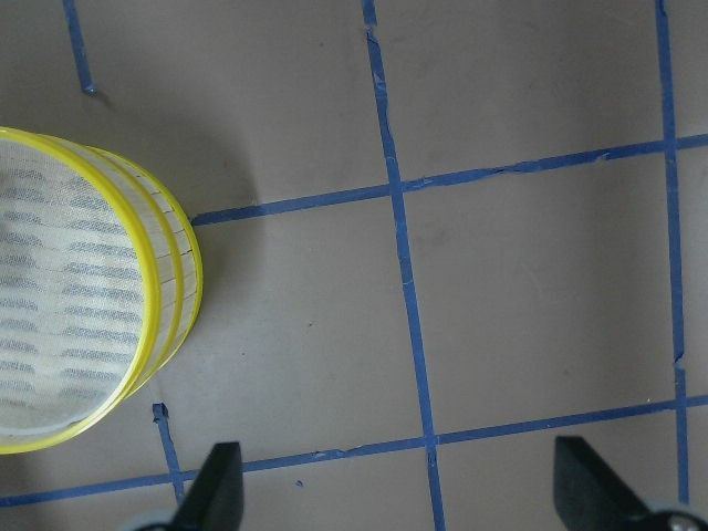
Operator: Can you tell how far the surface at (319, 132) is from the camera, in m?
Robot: About 0.437 m.
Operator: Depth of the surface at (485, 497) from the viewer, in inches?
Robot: About 19.5 in.
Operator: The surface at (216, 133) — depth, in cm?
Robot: About 43.7 cm.
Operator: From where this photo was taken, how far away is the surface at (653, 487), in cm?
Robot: About 49.4 cm.
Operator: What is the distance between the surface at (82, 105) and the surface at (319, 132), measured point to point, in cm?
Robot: About 20.2 cm.
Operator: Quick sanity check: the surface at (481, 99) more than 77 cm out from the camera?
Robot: No.
